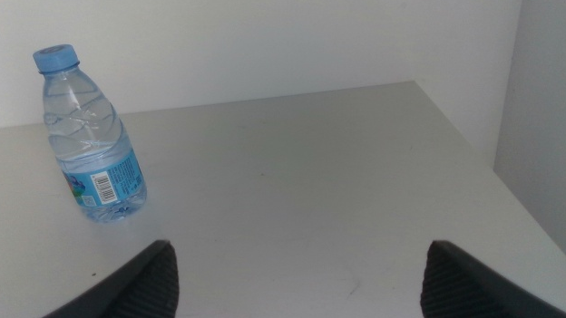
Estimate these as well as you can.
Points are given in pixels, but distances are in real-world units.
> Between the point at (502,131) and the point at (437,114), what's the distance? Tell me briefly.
Around 8.7 in.
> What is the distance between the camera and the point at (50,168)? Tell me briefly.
Looks like 19.9 in.
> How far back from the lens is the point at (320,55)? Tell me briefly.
About 23.5 in from the camera.
